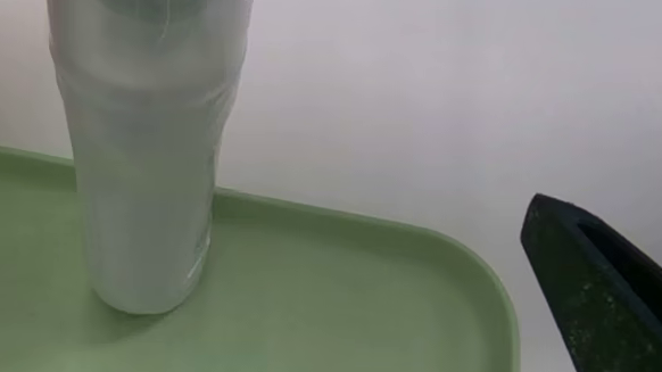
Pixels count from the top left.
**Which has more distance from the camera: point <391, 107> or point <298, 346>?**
point <391, 107>

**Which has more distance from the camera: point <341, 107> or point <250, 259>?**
point <341, 107>

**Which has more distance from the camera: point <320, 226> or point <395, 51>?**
point <395, 51>

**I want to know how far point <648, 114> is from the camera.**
roughly 32.6 cm

